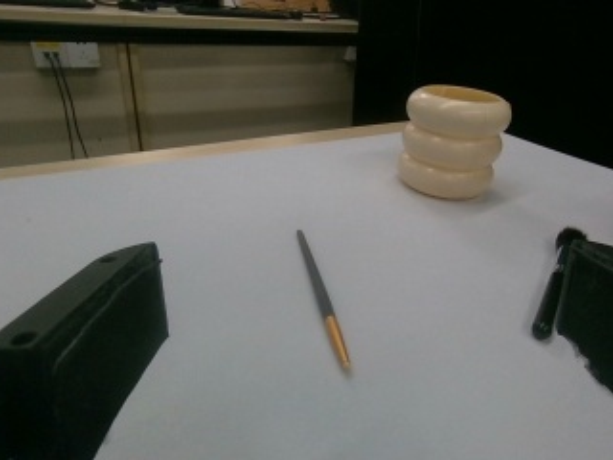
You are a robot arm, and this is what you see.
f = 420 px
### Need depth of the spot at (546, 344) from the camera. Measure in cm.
24.9 centimetres.

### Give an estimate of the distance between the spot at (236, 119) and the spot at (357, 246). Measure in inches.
57.1 inches.

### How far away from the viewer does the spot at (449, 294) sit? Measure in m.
0.288 metres.

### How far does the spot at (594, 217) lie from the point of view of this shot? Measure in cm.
40.9 centimetres.

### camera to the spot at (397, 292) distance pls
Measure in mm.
286 millimetres.

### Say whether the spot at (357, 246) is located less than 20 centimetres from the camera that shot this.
No.

